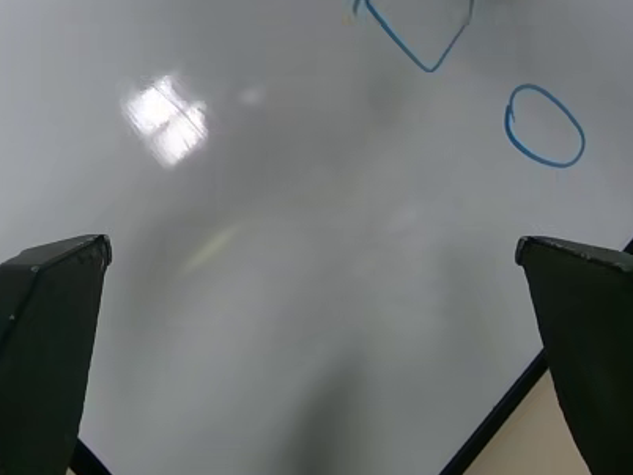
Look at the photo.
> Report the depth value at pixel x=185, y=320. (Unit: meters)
Depth: 0.141 meters.
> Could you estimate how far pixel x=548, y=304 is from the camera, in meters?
About 0.102 meters from the camera.
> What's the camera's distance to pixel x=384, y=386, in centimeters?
Maybe 15.7 centimeters.
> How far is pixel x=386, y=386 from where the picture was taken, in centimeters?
I'd estimate 15.7 centimeters.
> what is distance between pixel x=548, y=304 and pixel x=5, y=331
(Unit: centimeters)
Roughly 7.9 centimeters in a straight line.
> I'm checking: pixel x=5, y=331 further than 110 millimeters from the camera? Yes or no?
No.
